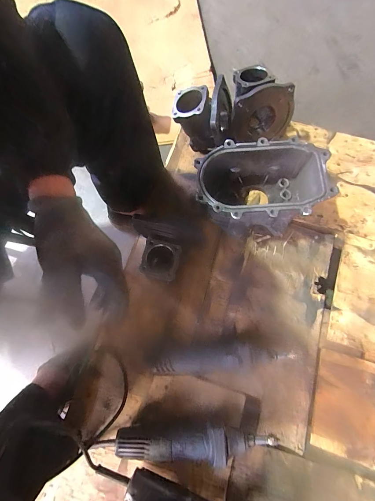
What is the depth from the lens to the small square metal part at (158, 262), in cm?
47.0
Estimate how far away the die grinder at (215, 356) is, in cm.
50.6
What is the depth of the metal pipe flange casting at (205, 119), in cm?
60.8
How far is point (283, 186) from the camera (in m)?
0.492
